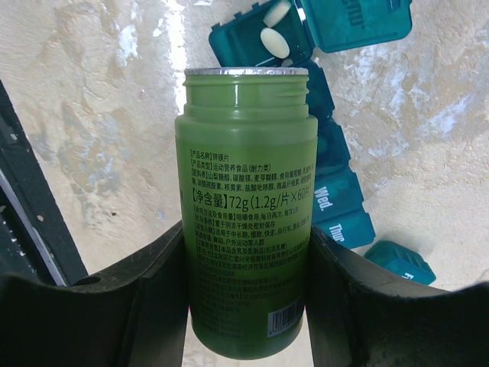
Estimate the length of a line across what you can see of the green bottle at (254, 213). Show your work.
Real size ≈ 4.6 cm
Edge pixels: (182, 215), (312, 212)
Size in pixels = √((312 - 182)² + (215 - 212)²) = 130 px
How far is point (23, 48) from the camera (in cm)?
14.8
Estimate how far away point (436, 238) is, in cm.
20.9
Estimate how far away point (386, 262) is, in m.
0.20
